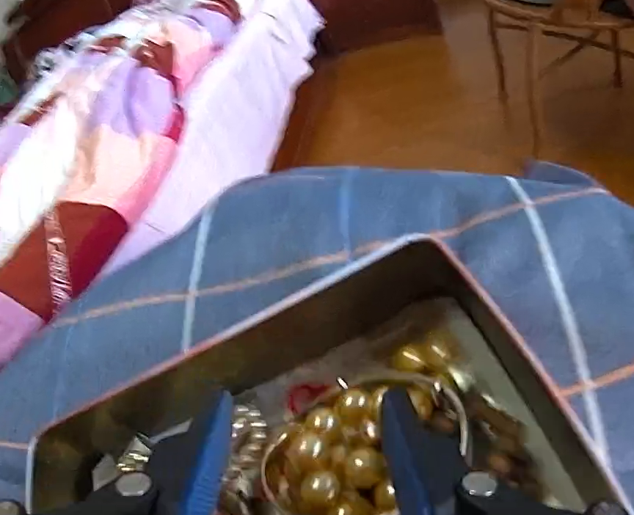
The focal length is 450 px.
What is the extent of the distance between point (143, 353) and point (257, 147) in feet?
3.127

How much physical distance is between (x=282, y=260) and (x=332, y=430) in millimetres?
126

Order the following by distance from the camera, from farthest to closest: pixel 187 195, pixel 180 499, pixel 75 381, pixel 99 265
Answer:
1. pixel 187 195
2. pixel 99 265
3. pixel 75 381
4. pixel 180 499

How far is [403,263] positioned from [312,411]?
68 mm

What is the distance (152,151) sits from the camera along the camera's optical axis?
0.704 m

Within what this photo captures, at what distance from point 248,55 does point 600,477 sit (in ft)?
4.113

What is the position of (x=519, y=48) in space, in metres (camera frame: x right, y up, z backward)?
(0.761, 0.790, -1.437)

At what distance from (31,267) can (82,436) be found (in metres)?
0.425

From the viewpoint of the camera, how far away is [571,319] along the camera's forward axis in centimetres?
15.3

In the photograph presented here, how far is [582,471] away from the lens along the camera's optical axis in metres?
0.099

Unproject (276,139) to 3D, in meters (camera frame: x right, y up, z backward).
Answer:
(-0.111, 0.330, -1.219)

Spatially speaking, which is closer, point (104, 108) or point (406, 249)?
point (406, 249)

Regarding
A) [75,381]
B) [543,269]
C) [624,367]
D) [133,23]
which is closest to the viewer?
[624,367]

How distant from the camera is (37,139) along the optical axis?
2.339ft

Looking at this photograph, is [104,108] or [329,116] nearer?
[104,108]

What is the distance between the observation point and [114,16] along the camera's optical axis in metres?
1.912

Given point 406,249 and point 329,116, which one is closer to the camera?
point 406,249

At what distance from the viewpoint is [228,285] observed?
0.767ft

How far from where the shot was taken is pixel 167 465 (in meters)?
0.083

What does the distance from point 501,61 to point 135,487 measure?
4.576 ft

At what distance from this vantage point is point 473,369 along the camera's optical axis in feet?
0.511

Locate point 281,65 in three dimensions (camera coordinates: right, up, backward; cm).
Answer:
(-10.7, 60.7, -132.9)

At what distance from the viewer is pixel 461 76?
144.7 centimetres
